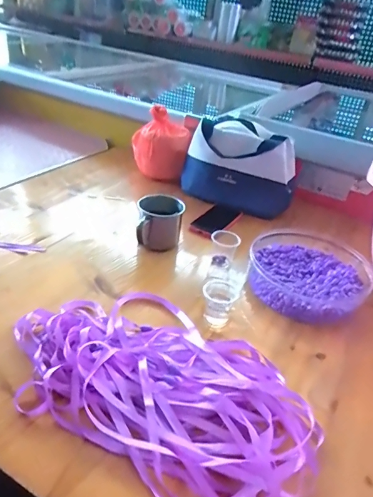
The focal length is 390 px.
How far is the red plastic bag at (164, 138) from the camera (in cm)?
98.9
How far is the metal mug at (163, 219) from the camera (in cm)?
71.6
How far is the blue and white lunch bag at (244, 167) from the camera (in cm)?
88.8
